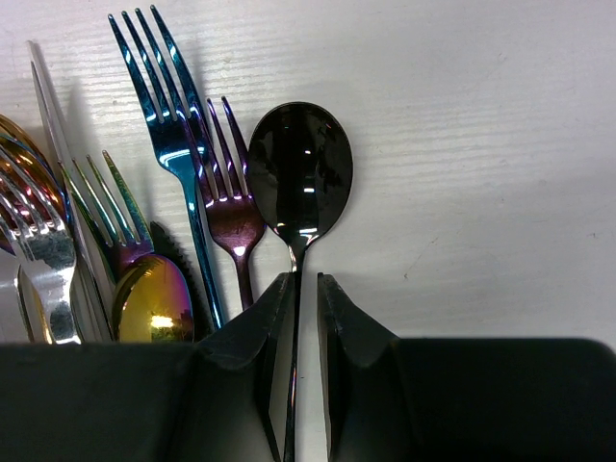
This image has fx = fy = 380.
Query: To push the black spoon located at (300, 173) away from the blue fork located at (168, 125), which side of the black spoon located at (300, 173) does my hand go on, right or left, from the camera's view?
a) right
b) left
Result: b) left
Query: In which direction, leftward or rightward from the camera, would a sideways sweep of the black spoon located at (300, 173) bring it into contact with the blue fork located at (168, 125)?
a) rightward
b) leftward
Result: b) leftward
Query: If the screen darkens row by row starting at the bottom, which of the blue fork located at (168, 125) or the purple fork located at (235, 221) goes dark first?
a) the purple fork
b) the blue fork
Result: a) the purple fork
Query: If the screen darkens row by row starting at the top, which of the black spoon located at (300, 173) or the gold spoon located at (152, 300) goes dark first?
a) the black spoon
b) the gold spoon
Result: a) the black spoon
